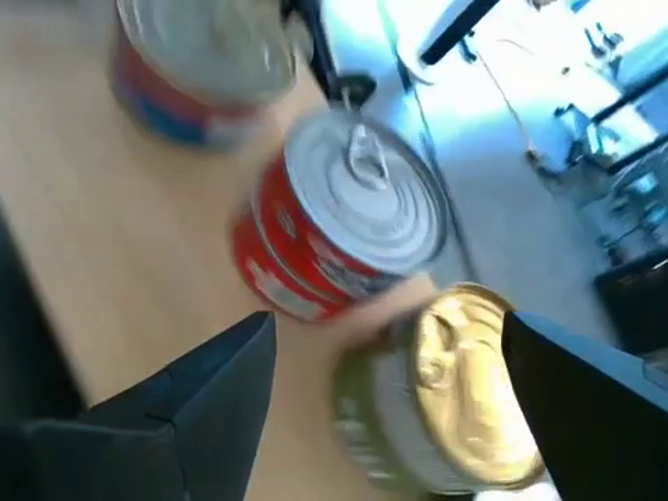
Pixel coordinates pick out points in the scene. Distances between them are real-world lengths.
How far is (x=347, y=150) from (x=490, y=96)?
3050mm

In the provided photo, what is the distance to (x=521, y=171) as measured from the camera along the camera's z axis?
266.1cm

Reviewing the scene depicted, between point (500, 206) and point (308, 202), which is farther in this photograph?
point (500, 206)

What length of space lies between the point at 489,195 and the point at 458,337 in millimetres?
2307

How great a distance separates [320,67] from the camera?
53.9cm

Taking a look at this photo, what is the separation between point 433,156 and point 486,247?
1.684ft

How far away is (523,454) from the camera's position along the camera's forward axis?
17.5 cm

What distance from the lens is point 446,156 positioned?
7.443ft

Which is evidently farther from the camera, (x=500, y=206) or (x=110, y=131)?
(x=500, y=206)

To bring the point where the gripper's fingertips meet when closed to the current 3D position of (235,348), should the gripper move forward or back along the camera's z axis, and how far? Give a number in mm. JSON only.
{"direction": "back", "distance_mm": 27}

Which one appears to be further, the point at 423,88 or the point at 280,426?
the point at 423,88

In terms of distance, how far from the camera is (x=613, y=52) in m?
3.289

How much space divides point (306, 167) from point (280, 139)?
0.324ft

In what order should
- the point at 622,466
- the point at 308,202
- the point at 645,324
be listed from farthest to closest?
the point at 645,324 → the point at 308,202 → the point at 622,466

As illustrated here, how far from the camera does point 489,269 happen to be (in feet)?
6.744

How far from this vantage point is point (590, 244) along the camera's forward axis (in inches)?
108.14

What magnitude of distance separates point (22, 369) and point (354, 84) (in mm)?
470

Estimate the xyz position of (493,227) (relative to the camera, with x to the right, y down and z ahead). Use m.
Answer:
(0.801, -0.115, 2.221)

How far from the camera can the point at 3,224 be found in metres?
0.171

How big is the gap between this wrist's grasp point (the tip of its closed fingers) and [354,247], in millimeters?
66

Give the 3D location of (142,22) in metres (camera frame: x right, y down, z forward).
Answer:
(-0.080, -0.096, 0.191)

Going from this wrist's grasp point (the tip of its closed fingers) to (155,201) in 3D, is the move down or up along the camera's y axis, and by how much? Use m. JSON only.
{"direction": "up", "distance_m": 0.041}

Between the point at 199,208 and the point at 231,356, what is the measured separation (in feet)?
0.500

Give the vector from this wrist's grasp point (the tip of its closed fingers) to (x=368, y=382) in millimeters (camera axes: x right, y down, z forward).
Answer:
(0, 38, 86)

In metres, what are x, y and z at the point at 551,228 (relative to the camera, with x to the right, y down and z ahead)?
(1.264, -0.125, 2.548)

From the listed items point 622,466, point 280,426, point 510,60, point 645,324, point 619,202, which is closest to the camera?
point 622,466

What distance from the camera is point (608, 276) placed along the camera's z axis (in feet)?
8.118
